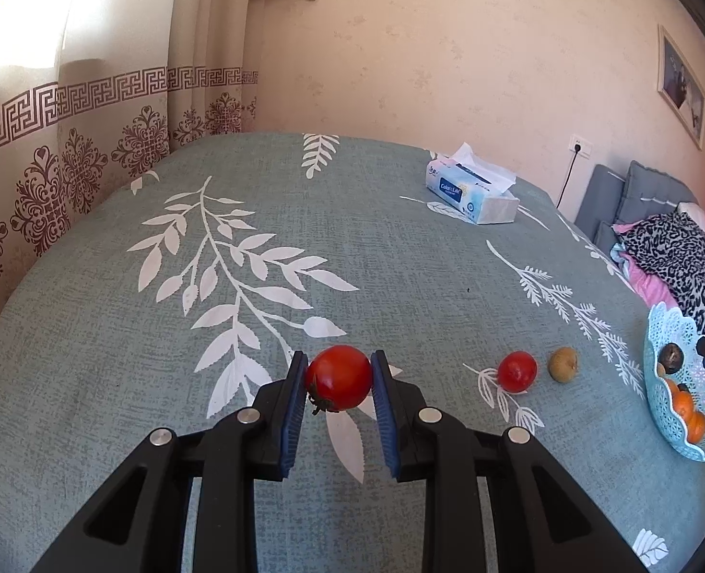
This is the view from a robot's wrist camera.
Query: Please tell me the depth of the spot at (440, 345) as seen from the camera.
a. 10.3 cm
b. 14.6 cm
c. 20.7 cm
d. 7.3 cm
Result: c.
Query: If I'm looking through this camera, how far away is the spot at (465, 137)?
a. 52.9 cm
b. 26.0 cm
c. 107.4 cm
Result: c.
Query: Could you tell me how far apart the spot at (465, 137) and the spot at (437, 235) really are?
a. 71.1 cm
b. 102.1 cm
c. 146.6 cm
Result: b.
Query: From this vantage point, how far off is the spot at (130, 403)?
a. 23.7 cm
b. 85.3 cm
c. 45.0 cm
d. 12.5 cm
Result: d.
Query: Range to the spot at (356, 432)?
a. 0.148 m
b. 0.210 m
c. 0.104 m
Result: a.
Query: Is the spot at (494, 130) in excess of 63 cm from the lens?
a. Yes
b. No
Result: a.
